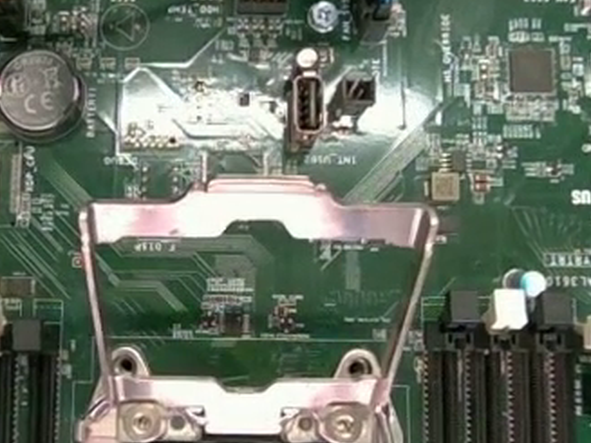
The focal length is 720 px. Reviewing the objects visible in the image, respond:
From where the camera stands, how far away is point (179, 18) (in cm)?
18.1

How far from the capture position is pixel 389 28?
7.32 inches

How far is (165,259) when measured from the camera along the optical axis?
0.172 m

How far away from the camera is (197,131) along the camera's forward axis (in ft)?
0.583

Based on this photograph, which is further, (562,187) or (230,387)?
(562,187)

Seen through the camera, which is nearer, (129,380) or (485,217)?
(129,380)

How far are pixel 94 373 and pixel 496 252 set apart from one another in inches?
3.99

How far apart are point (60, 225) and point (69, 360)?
0.108ft

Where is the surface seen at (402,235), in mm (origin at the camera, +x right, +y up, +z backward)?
(25, -4, -179)

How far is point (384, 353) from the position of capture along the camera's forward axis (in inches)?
6.87

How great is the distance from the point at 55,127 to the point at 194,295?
0.053m

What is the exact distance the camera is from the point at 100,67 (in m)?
0.177

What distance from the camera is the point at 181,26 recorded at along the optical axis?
0.181 metres

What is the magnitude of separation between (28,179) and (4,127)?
1.5 centimetres

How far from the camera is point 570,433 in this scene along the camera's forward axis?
0.171m

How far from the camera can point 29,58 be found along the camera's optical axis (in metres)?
0.169

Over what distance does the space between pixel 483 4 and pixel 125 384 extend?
13.0cm

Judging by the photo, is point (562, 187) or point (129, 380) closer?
point (129, 380)

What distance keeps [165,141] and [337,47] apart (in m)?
0.049

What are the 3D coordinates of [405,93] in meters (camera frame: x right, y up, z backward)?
(0.027, 0.032, -0.186)

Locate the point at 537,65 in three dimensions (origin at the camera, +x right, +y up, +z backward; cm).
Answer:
(6.0, 3.9, -19.1)
